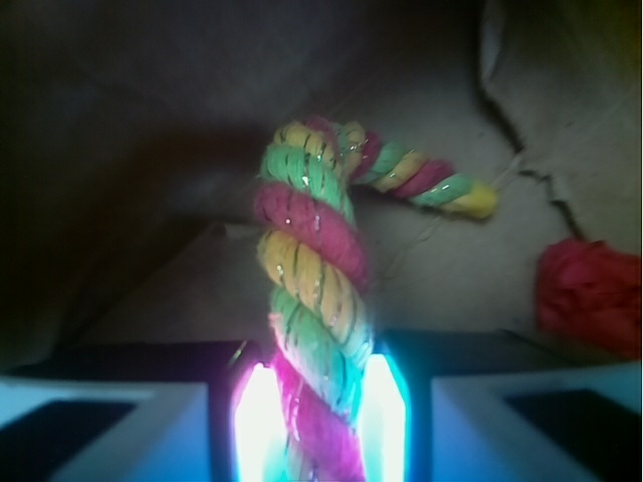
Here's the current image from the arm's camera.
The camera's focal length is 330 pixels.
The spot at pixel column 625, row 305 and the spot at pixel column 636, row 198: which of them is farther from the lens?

It would be the spot at pixel column 636, row 198.

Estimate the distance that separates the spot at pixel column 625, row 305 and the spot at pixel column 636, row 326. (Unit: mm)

Looks like 12 mm.

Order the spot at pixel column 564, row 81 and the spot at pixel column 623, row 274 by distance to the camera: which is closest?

The spot at pixel column 623, row 274, I think.

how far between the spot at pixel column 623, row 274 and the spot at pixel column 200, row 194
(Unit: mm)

Estimated: 149 mm.

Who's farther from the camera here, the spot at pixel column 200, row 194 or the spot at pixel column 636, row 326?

Looks like the spot at pixel column 200, row 194.

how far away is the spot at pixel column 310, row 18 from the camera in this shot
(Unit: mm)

Approximately 110 mm.

